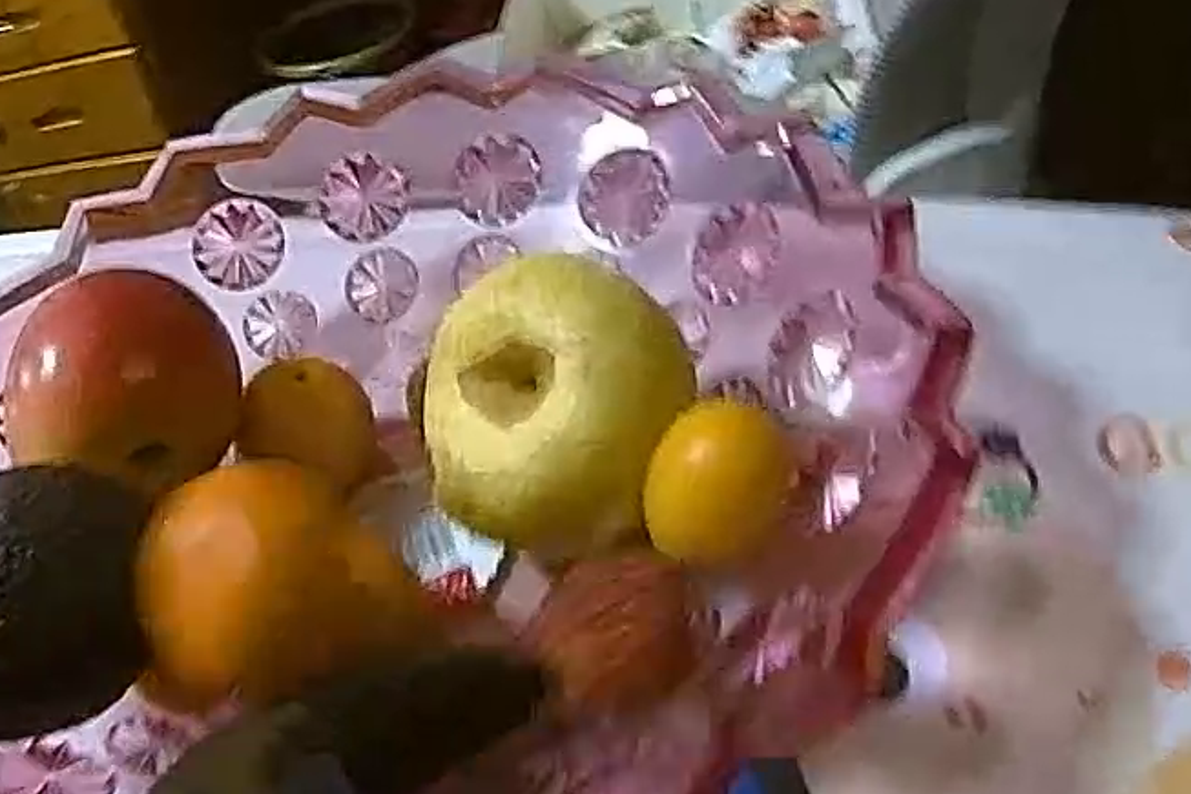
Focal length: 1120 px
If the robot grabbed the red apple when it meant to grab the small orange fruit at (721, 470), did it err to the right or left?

left

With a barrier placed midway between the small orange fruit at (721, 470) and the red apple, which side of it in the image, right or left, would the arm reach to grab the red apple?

left

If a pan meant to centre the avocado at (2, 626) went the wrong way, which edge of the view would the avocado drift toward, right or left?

left

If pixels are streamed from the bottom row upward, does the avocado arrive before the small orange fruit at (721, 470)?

yes

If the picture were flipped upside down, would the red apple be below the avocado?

yes

